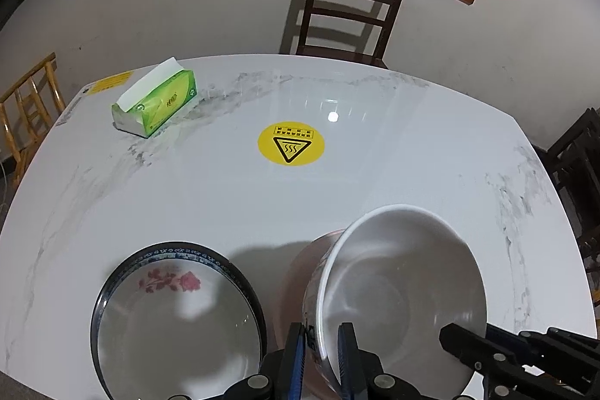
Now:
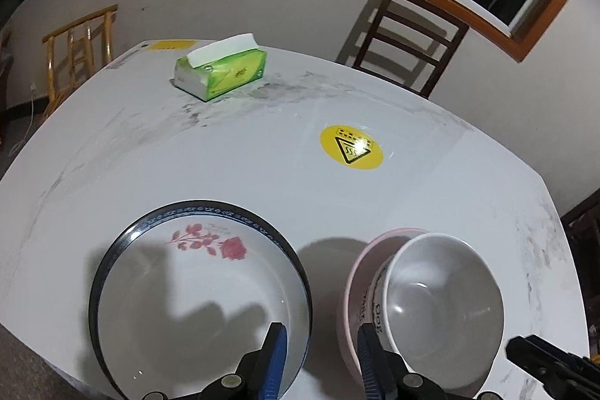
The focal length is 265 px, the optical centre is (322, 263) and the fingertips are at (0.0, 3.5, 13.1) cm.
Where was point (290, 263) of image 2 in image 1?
[235, 285]
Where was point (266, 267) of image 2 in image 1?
[218, 293]
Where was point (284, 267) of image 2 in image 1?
[231, 291]
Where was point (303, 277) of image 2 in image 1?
[250, 295]
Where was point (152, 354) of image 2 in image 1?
[148, 383]
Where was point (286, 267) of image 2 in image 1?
[233, 289]
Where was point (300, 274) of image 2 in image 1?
[245, 293]
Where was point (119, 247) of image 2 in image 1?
[101, 303]
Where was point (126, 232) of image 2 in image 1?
[103, 289]
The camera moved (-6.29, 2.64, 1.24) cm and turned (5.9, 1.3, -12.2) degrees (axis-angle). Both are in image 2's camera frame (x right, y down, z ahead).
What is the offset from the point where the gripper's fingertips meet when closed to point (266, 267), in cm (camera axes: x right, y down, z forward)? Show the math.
Match in image 1: (218, 293)
Lens distortion: too large to triangulate
Depth ≈ 21.9 cm
Right of the camera = (x − centre x) × depth ÷ focal length = (266 − 322) × 21.9 ÷ 265 = -4.6 cm
Down from the camera = (y − centre y) × depth ÷ focal length = (267 − 263) × 21.9 ÷ 265 = 0.3 cm
Offset = (right, down, depth) − fingertips = (-4.6, 0.3, 21.9) − (0.0, 3.5, 13.1) = (-4.6, -3.2, 8.8) cm
Between the fingers? no
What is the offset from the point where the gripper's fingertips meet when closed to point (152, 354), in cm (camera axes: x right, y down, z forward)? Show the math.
Match in image 1: (148, 383)
Lens distortion: too large to triangulate
Depth ≈ 17.5 cm
Right of the camera ≈ -13.9 cm
Down from the camera ≈ 7.5 cm
Offset = (right, down, depth) − fingertips = (-13.9, 7.5, 17.5) − (0.0, 3.5, 13.1) = (-13.9, 4.0, 4.4) cm
Between the fingers? no
